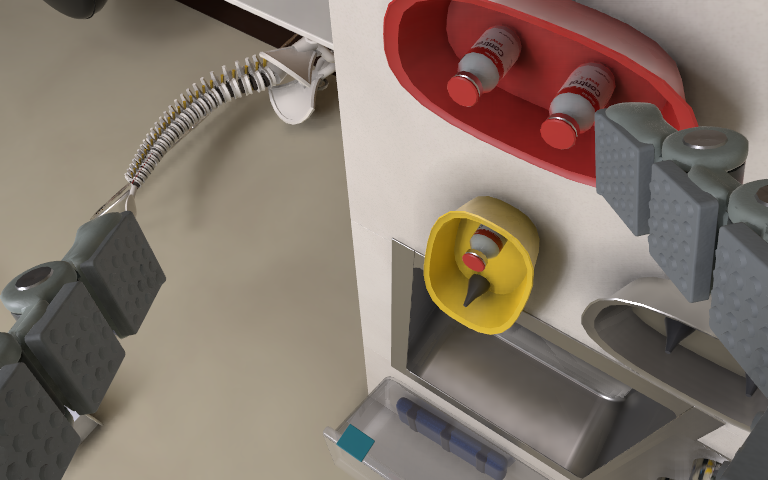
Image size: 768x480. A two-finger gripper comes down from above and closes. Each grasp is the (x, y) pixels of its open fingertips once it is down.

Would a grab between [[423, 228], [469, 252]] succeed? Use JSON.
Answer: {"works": true}

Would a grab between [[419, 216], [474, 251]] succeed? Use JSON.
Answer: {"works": true}

